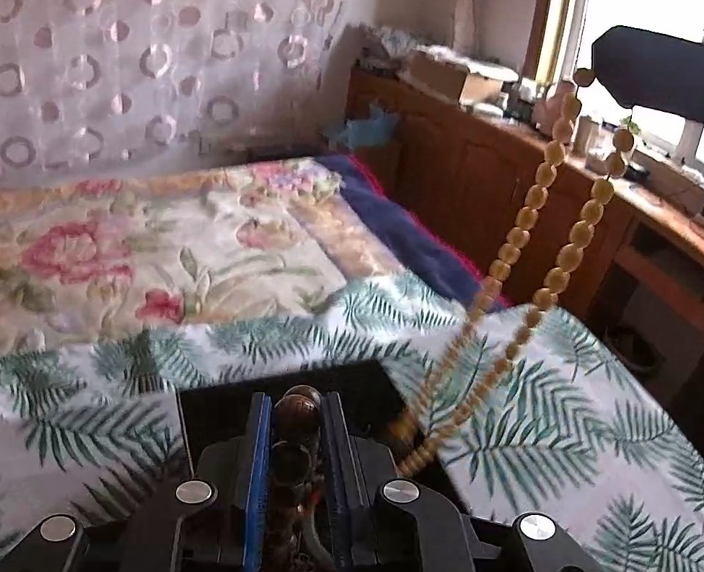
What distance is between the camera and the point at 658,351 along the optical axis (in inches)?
53.85

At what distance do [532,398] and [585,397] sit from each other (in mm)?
62

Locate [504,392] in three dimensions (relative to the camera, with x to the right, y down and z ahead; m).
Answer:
(0.129, 0.087, 0.350)

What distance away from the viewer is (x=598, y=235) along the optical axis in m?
1.21

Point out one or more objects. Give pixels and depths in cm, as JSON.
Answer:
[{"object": "floral quilt", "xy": [96, 268], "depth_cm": 80.6}, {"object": "black tray", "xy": [368, 389], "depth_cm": 27.5}, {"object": "fern-print cloth", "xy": [584, 438], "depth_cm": 32.1}]

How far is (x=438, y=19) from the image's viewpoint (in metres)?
1.84

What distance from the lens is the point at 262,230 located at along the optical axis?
1.04 metres

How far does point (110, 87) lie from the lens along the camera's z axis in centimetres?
148.8

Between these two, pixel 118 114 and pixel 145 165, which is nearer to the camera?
pixel 118 114

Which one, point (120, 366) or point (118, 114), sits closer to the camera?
point (120, 366)

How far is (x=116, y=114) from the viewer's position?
1569 mm

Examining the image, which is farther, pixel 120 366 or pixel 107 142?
pixel 107 142

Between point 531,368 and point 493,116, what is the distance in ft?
4.69

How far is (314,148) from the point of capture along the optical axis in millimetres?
2074

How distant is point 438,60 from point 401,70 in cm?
28.3

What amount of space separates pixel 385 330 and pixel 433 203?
1.12m

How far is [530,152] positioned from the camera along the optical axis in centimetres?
135.7

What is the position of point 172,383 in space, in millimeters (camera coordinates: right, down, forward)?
(-256, 141, 592)
